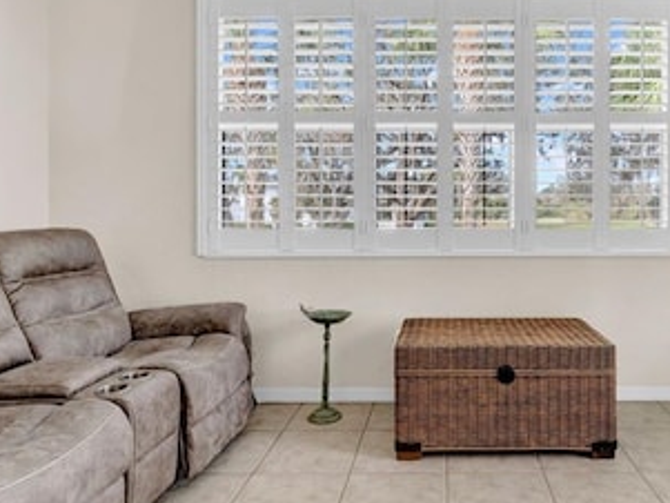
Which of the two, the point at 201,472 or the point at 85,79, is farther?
the point at 85,79

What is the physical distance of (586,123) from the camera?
316cm

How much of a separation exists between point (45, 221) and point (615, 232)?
3.37 meters

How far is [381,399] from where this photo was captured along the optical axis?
3504mm

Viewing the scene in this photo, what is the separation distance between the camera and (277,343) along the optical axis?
11.8 feet

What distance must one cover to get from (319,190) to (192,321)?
3.26 ft

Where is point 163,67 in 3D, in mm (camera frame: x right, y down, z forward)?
(-972, -1102, 3603)

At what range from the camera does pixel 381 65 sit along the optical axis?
132 inches

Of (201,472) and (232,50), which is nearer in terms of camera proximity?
(201,472)

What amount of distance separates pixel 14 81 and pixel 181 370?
200 centimetres

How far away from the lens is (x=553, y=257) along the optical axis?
325 centimetres

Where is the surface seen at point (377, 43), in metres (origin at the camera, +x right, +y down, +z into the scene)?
(0.27, -1.24, 3.34)

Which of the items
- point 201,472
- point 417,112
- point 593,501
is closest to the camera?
point 593,501

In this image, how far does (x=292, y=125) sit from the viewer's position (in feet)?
11.4

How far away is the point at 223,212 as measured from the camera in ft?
11.8

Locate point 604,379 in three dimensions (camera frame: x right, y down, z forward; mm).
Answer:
(1260, 595, 2536)

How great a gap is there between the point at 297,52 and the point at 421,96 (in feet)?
2.57

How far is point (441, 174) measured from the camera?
3.32 meters

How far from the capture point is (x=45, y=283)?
306 centimetres

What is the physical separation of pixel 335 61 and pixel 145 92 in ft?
3.73

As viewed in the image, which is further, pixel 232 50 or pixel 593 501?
pixel 232 50

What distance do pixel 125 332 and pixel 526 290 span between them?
86.0 inches

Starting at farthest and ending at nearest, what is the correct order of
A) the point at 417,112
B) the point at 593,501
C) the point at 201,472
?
the point at 417,112, the point at 201,472, the point at 593,501
